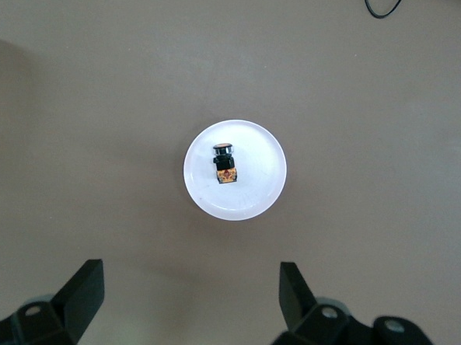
Q1. Figure out the three-component gripper-frame offset to the orange switch located at <225, 162>.
(A) 33 millimeters to the left, 14 millimeters up, 364 millimeters forward (B) 33 millimeters to the right, 14 millimeters up, 364 millimeters forward
A1. B

Q2. Does aligning the hand with the pink plate located at <263, 197> involve moving right?
(A) No (B) Yes
A2. B

Q3. What distance is the pink plate located at <263, 197> from the camera at?
(A) 386 millimeters (B) 560 millimeters (C) 265 millimeters (D) 814 millimeters
A3. B

